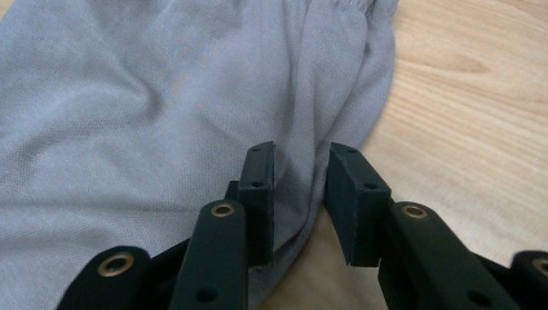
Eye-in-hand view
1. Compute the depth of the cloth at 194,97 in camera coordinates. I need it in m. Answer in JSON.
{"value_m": 0.113}
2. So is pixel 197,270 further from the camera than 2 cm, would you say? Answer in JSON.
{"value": true}
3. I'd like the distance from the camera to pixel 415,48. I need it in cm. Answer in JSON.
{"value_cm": 14.3}
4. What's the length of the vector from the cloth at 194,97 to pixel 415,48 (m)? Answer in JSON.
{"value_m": 0.113}
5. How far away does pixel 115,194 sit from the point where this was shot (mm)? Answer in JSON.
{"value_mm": 95}
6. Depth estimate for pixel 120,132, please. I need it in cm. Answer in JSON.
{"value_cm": 10.7}
